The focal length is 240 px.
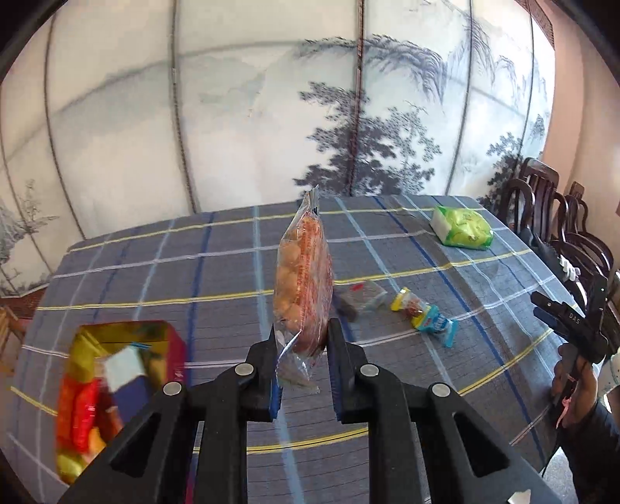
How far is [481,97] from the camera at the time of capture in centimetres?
59.4

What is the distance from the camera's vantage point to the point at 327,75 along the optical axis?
489 mm

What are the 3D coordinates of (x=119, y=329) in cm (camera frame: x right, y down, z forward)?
(-25.5, 8.9, 23.8)

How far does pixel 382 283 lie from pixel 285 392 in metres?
0.23

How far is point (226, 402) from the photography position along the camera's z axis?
0.191 ft

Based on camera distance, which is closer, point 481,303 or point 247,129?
point 481,303

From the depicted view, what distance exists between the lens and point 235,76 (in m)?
0.45

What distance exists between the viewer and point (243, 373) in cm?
7.1

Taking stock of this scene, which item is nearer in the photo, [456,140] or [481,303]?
[481,303]

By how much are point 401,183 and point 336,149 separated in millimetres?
295

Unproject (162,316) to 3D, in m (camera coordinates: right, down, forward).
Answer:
(-0.221, 0.081, 0.307)

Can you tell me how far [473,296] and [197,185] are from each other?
738mm

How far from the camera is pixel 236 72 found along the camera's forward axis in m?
0.44

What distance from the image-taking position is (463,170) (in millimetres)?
827

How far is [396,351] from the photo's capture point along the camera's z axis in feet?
0.92

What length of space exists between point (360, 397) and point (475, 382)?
0.939 ft

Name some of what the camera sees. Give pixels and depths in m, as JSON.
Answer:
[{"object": "painted screen", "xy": [232, 116], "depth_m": 0.524}, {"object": "checked tablecloth", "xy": [217, 279], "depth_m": 0.371}, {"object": "green pack", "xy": [461, 226], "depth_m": 0.426}, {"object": "small dark packet", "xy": [360, 298], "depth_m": 0.313}]

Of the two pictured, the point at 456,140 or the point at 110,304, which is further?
the point at 456,140
